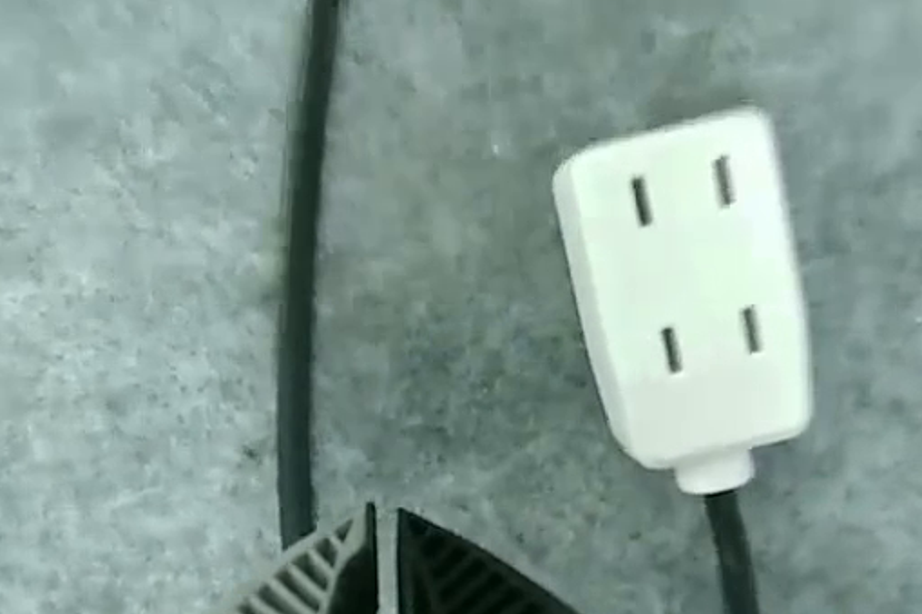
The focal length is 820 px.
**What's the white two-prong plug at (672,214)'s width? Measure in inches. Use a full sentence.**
The white two-prong plug at (672,214) is approximately 1.3 inches in width.

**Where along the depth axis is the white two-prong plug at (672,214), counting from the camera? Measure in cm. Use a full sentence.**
The depth of the white two-prong plug at (672,214) is 11.7 centimeters.

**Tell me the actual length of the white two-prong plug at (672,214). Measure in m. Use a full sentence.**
The real-world length of the white two-prong plug at (672,214) comes to approximately 0.057 meters.

